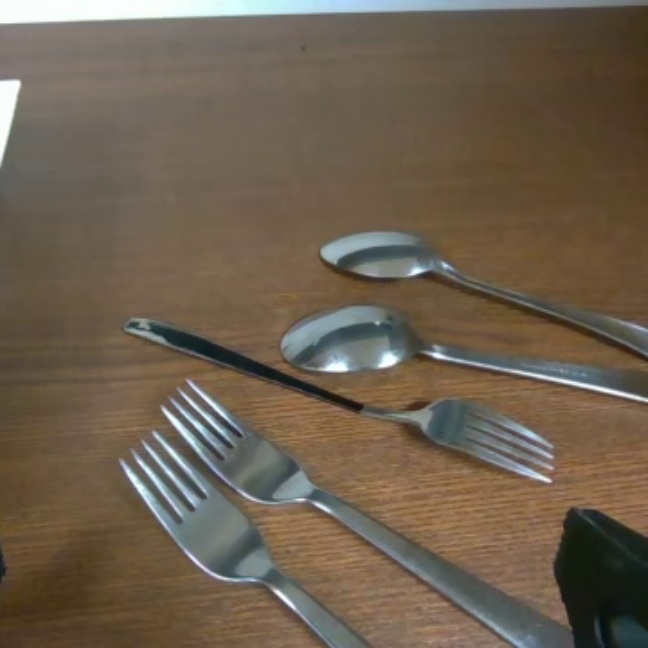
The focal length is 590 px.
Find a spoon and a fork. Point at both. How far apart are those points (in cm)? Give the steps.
Spoon: at (378, 254), depth ≈ 32.9 cm
Fork: at (215, 533), depth ≈ 22.2 cm
Offset across the image ≈ 14.4 cm
Depth offset = 32.9 - 22.2 = 10.7 cm
Total distance = √(offset across the image² + depth offset²) = √(14.4² + 10.7²) = 17.9 cm
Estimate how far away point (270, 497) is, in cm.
23.3
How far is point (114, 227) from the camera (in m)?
0.345
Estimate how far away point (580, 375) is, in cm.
28.0
